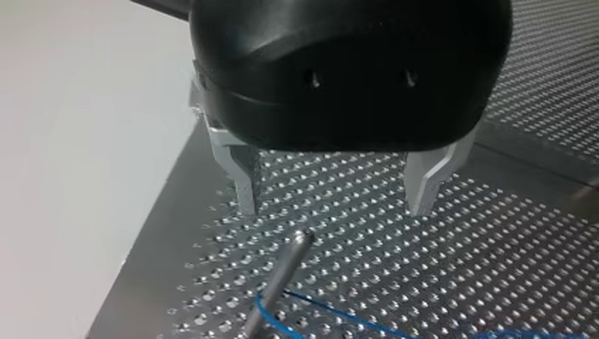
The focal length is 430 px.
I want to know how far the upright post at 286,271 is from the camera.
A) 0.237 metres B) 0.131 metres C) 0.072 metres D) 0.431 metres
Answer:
A) 0.237 metres
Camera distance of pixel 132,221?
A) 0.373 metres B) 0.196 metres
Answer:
A) 0.373 metres
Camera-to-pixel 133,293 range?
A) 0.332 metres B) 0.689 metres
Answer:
A) 0.332 metres
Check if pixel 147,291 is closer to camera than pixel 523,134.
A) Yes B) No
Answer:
A) Yes
